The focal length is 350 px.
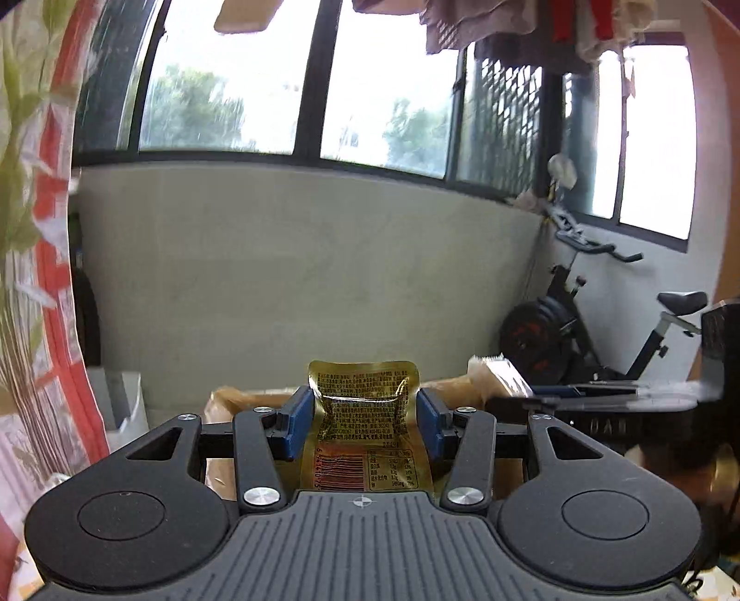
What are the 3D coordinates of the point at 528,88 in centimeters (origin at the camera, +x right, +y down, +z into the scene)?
(107.1, -145.7, 170.8)

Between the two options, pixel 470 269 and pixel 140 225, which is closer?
pixel 140 225

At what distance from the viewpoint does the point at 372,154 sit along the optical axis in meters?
1.465

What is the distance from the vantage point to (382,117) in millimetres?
1416

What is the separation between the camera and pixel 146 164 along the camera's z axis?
998mm

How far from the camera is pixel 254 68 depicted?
3.691 ft

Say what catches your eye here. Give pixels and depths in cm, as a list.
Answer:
- crinkled gold foil snack pouch (365, 425): 13.9 cm

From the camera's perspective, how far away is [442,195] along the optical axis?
1.496 metres

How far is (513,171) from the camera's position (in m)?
1.828

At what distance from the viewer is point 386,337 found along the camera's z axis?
1.615m

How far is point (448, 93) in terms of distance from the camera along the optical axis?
1.482 m

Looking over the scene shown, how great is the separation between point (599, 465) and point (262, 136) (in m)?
1.491

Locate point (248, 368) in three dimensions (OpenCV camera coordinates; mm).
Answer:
(-475, 227, 1379)

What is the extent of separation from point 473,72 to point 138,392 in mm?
2149

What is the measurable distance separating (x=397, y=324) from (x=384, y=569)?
1.579m

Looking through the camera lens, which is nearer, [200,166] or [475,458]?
[475,458]

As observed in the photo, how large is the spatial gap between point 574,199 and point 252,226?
1.792m

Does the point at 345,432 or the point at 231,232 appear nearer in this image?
the point at 345,432
